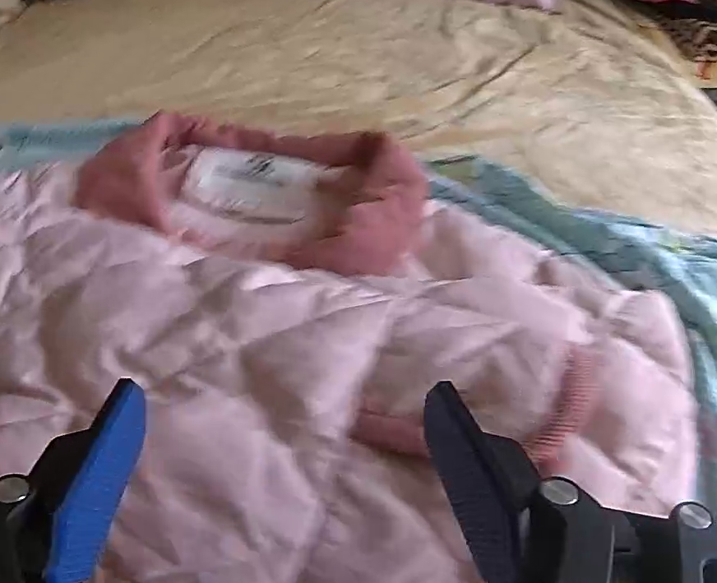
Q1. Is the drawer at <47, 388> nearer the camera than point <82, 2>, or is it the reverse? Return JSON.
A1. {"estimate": null}

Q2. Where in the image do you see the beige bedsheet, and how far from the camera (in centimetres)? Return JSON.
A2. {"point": [289, 69], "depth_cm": 54.2}

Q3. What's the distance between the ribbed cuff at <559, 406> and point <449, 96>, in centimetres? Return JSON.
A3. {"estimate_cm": 42.4}

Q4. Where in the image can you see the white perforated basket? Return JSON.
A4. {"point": null}

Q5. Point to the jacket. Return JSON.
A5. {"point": [256, 349]}

